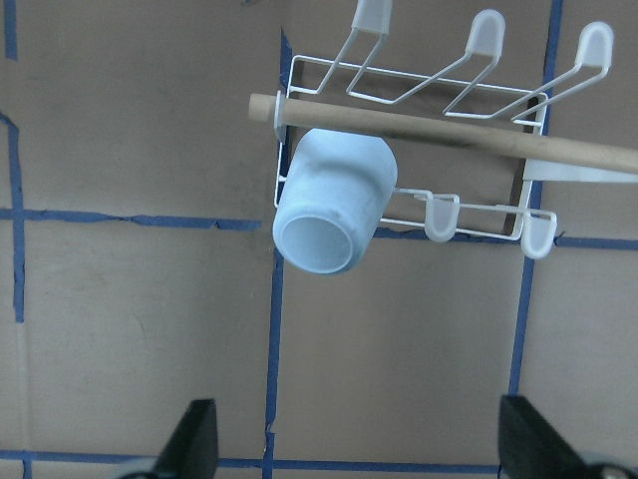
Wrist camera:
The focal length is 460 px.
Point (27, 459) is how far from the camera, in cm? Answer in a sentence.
Point (27, 459) sits about 45.3 cm away.
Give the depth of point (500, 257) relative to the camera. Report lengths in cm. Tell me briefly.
Estimated at 43.7 cm.
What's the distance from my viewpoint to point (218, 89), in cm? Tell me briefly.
Depth: 40.7 cm.
